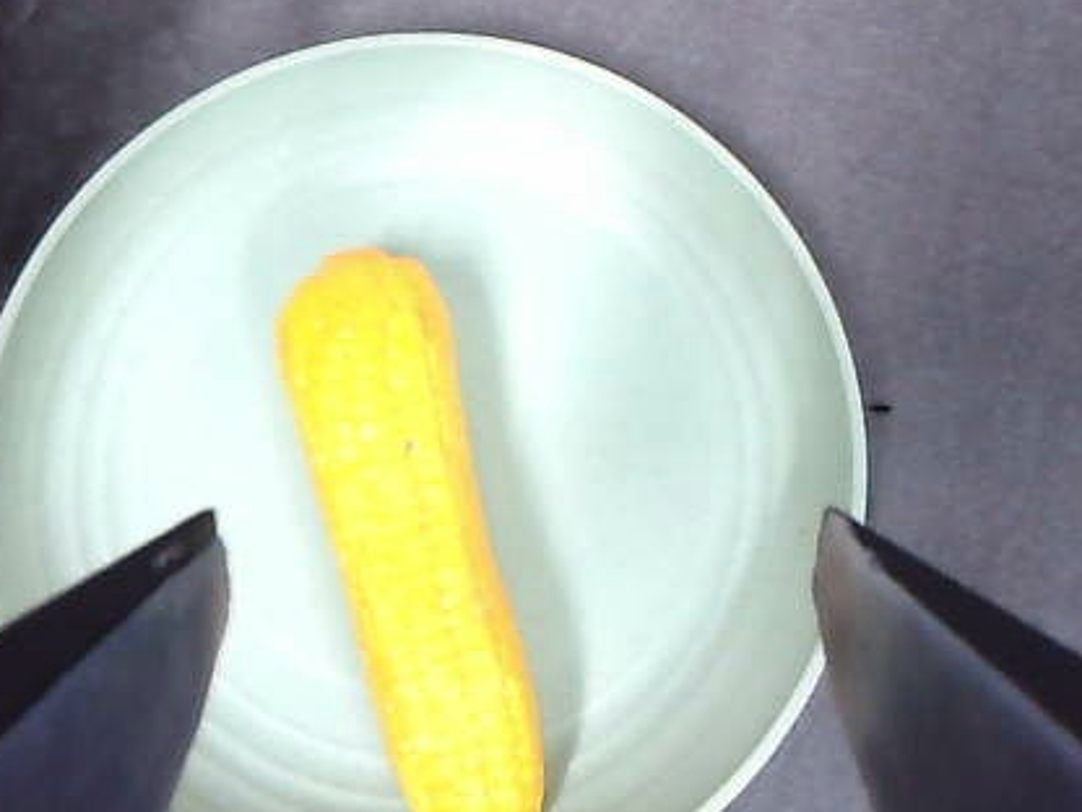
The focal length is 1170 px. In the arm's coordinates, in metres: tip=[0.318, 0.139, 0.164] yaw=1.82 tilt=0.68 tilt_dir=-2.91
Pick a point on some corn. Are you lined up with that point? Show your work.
Corn: at (412, 555)
Where the gripper would land if lowered straight down: (506, 611)
Gap right in the image ~ -0.020 m
Gap up in the image ~ 0.010 m
Image right, in the arm's axes = (cos(yaw), sin(yaw)) = (cos(1.82), sin(1.82)) = (-0.247, 0.969)
Image up, in the arm's axes = (-sin(yaw), cos(yaw)) = (-0.969, -0.247)
Move = gap right * image right + gap up * image up = -0.020 * (-0.247, 0.969) + 0.010 * (-0.969, -0.247) = (-0.005, -0.022) m
New position = tip + move = (0.318, 0.139) + (-0.005, -0.022) = (0.313, 0.117) m
Length of the move = sqrt((-0.005)**2 + (-0.022)**2) = 0.023 m
Lined up (within 0.02 m)? 0.023 >= 0.02, so no
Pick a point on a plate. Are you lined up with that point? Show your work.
Plate: at (685, 347)
Where the gripper would land if lowered straight down: (506, 611)
Gap right in the image ~ 0.043 m
Gap up in the image ~ 0.065 m
Image right, in the arm's axes = (cos(yaw), sin(yaw)) = (cos(1.82), sin(1.82)) = (-0.247, 0.969)
Image up, in the arm's axes = (-sin(yaw), cos(yaw)) = (-0.969, -0.247)
Move = gap right * image right + gap up * image up = 0.043 * (-0.247, 0.969) + 0.065 * (-0.969, -0.247) = (-0.074, 0.026) m
New position = tip + move = (0.318, 0.139) + (-0.074, 0.026) = (0.244, 0.165) m
Length of the move = sqrt((-0.074)**2 + 0.026**2) = 0.078 m
Lined up (within 0.02 m)? 0.078 >= 0.02, so no
